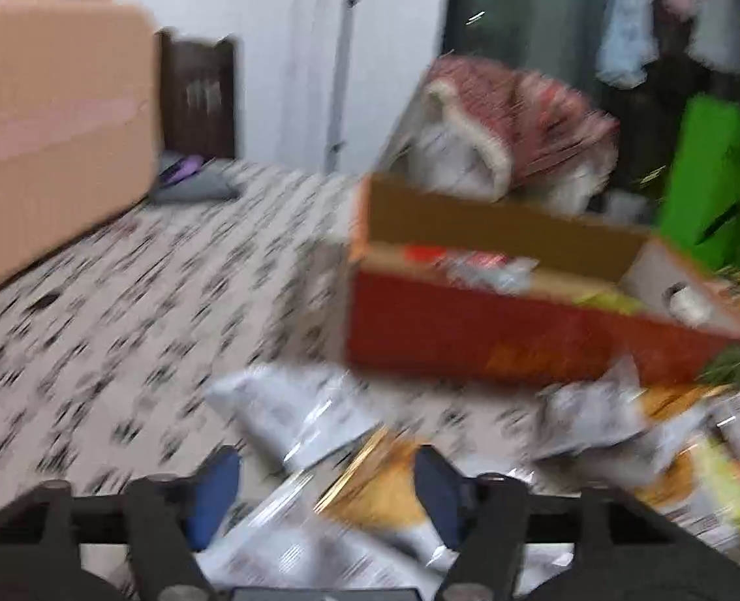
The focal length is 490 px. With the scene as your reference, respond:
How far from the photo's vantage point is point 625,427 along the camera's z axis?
21.7 centimetres

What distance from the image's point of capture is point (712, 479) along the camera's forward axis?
0.611ft

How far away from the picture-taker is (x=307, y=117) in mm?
1785

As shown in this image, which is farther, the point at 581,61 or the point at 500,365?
the point at 581,61

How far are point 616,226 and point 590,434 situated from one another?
32.8 centimetres

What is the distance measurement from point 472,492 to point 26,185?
1.262 ft

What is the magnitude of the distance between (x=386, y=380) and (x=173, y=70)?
0.758 metres

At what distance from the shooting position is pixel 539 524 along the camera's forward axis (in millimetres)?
89

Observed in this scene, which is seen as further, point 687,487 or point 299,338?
point 299,338

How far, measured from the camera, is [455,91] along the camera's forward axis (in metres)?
1.177

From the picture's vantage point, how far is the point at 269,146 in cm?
173.9

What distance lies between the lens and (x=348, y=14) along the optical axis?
1550 mm

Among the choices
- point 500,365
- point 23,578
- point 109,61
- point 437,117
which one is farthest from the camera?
point 437,117

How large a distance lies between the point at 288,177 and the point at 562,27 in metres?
1.788

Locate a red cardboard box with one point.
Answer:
[515,332]

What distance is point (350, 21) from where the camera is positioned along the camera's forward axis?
1589mm

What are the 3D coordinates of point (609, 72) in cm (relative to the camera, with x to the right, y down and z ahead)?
(132.3, -125.5, 222.3)

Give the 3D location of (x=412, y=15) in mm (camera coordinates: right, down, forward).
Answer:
(186, -1121, 1681)
